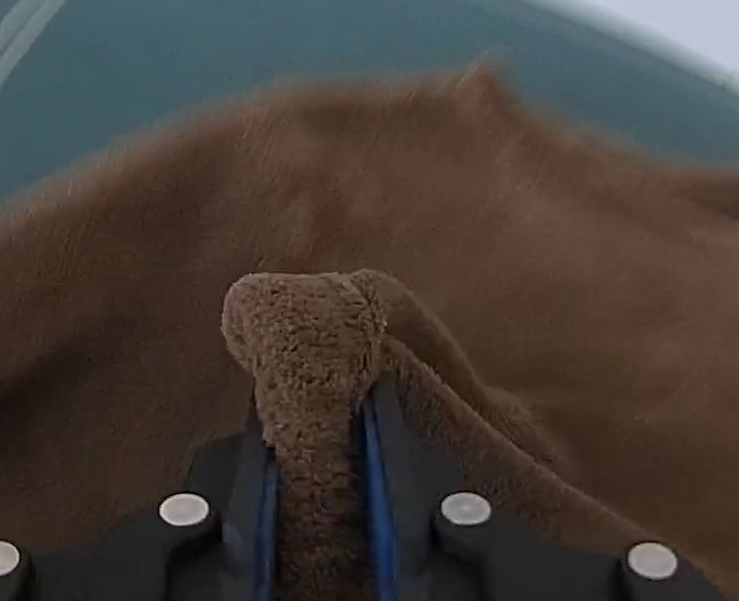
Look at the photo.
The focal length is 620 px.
Question: Estimate, in the real 3D scene, the distance from pixel (x=544, y=174) to pixel (x=271, y=340).
[A] 19 centimeters
[B] 11 centimeters
Answer: A

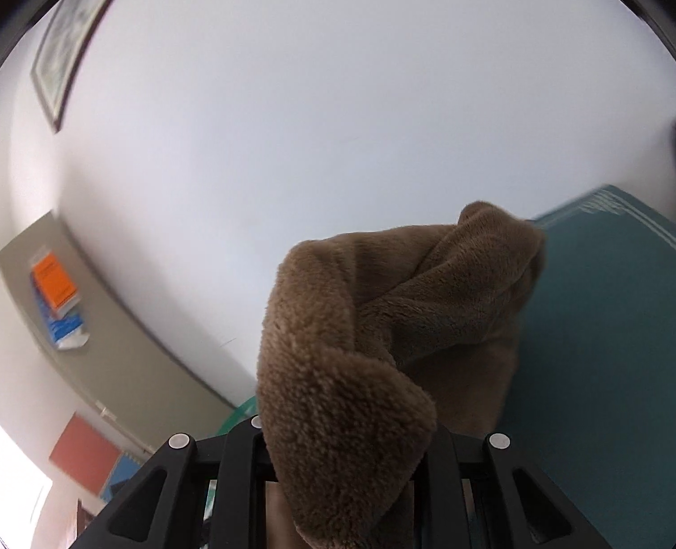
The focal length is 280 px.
Question: Estimate, in the real 3D scene, the distance from pixel (x=469, y=135) to pixel (x=526, y=116).
[A] 3 centimeters
[B] 6 centimeters
[C] 26 centimeters
[D] 12 centimeters
Answer: D

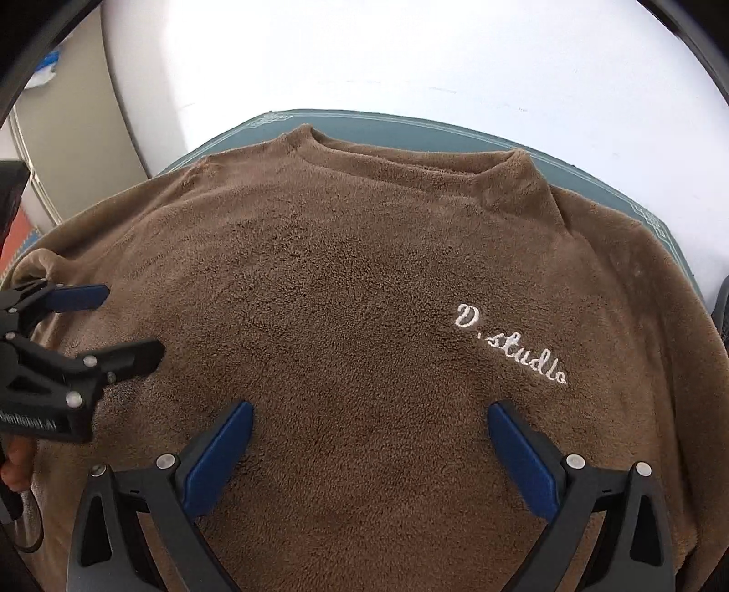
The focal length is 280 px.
Question: Estimate, in the real 3D scene, the distance from pixel (x=303, y=189) to pixel (x=266, y=303).
[A] 10 centimeters
[B] 35 centimeters
[C] 5 centimeters
[D] 19 centimeters
Answer: A

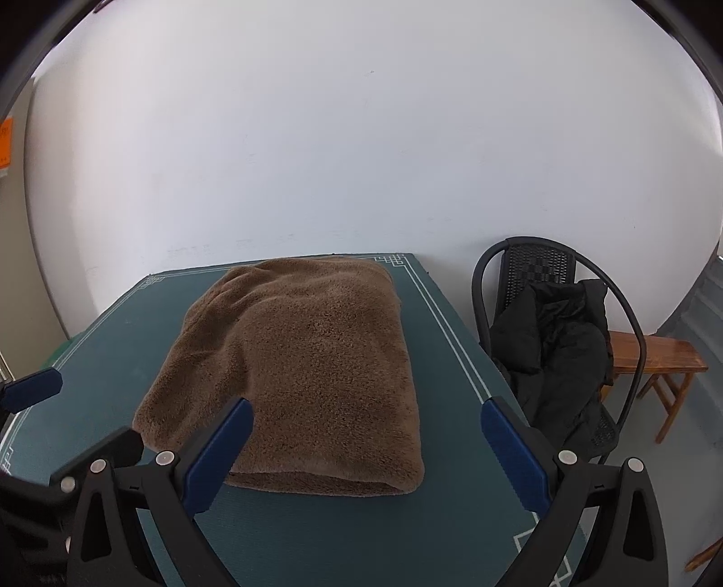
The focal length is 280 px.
Question: Estimate, in the real 3D scene, the distance from pixel (x=186, y=139) to pixel (x=203, y=136).
[A] 4 centimeters
[B] 3 centimeters
Answer: A

